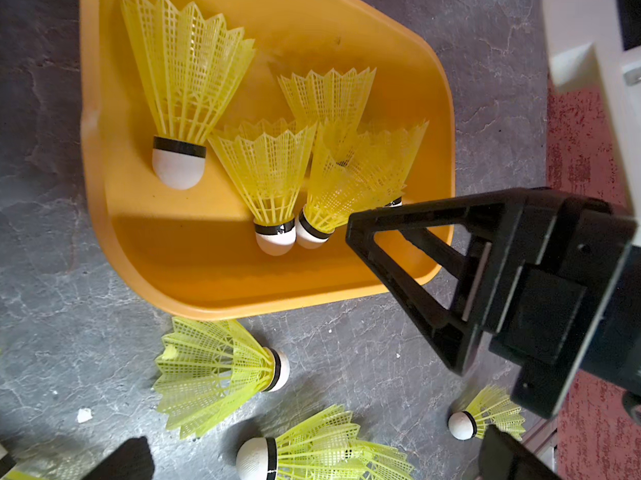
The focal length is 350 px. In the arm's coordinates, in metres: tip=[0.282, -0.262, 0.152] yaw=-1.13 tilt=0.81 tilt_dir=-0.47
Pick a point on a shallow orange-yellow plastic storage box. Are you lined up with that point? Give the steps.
Shallow orange-yellow plastic storage box: at (176, 239)
Where the gripper would land, going straight down: (165, 346)
Gap right in the image ≈ 0.006 m
Gap up in the image ≈ 0.059 m
Image right, in the arm's axes = (cos(yaw), sin(yaw)) = (cos(-1.13), sin(-1.13)) = (0.427, -0.904)
Image up, in the arm's axes = (-sin(yaw), cos(yaw)) = (0.904, 0.427)
Move = gap right * image right + gap up * image up = 0.006 * (0.427, -0.904) + 0.059 * (0.904, 0.427) = (0.056, 0.020) m
New position = tip + move = (0.282, -0.262) + (0.056, 0.020) = (0.338, -0.242) m
Length of the move = sqrt(0.056^2 + 0.020^2) = 0.059 m
Lined up (within 0.02 m)? 0.059 >= 0.02, so no
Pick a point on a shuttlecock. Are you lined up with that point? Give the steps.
Shuttlecock: at (193, 58)
Where the gripper would land, going straight down: (165, 346)
Gap right in the image ≈ -0.001 m
Gap up in the image ≈ 0.136 m
Image right, in the arm's axes = (cos(yaw), sin(yaw)) = (cos(-1.13), sin(-1.13)) = (0.427, -0.904)
Image up, in the arm's axes = (-sin(yaw), cos(yaw)) = (0.904, 0.427)
Move = gap right * image right + gap up * image up = -0.001 * (0.427, -0.904) + 0.136 * (0.904, 0.427) = (0.123, 0.059) m
New position = tip + move = (0.282, -0.262) + (0.123, 0.059) = (0.405, -0.203) m
Length of the move = sqrt(0.123^2 + 0.059^2) = 0.136 m
Lined up (within 0.02 m)? 0.136 >= 0.02, so no
